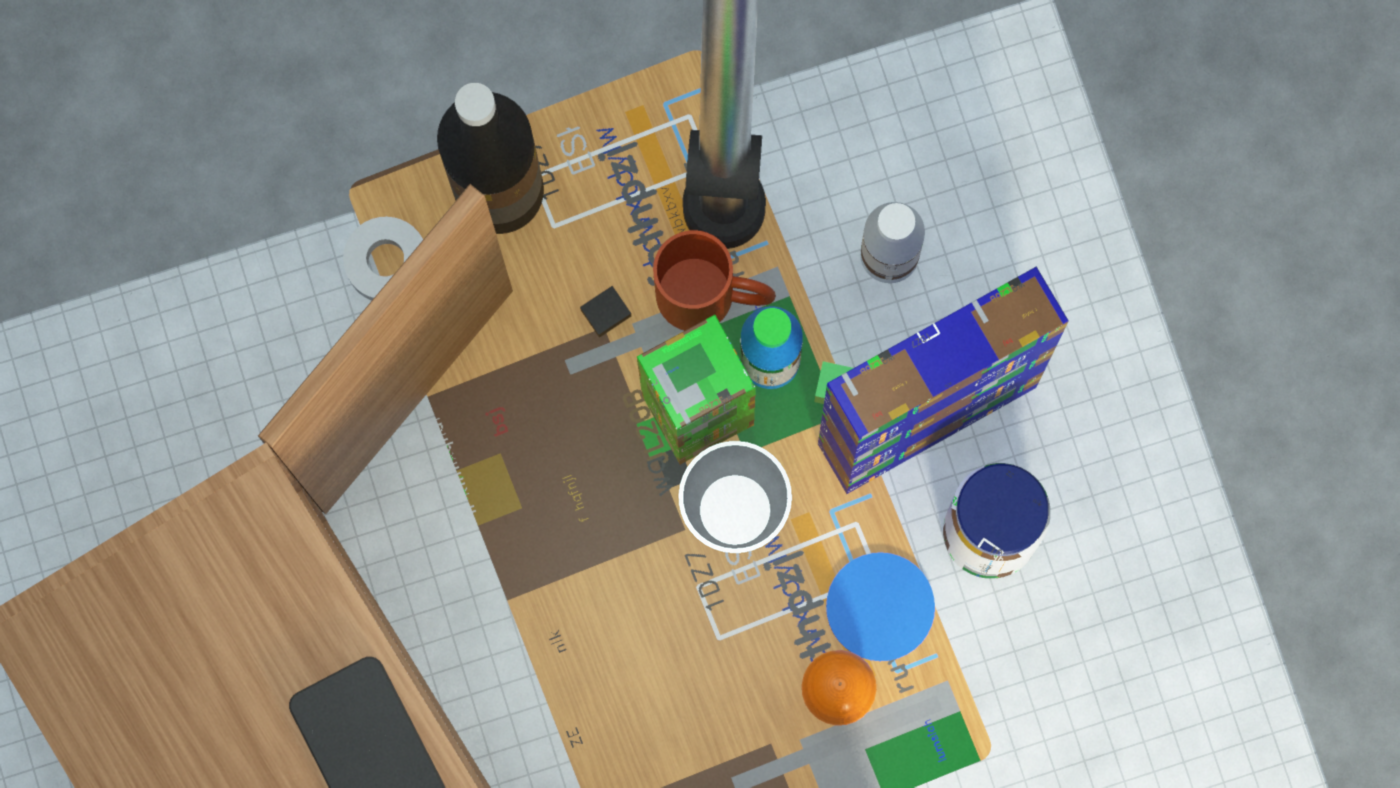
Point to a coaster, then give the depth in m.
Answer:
(880, 606), 3.000 m

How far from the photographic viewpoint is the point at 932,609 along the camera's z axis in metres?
2.999

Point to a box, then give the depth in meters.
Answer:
(940,380), 2.733 meters

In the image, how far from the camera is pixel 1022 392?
301.1 cm

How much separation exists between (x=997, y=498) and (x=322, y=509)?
22.06 inches

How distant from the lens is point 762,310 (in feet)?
9.627

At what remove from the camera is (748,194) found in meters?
2.888

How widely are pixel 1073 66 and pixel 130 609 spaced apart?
3.150 feet

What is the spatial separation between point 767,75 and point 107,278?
0.707m

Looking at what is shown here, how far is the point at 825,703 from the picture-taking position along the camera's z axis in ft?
9.643

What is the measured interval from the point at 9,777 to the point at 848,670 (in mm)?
698

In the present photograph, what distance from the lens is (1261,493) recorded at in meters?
3.650

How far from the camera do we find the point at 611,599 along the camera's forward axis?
3007 millimetres

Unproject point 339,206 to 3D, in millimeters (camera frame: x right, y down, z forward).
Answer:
(-369, -192, 3708)

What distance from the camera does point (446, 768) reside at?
262.1 cm

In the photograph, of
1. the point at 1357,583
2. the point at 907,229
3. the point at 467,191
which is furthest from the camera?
the point at 1357,583

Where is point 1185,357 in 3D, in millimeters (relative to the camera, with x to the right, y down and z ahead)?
(493, -37, 3674)

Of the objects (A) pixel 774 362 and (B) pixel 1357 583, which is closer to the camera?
(A) pixel 774 362

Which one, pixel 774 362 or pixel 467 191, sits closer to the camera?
pixel 467 191
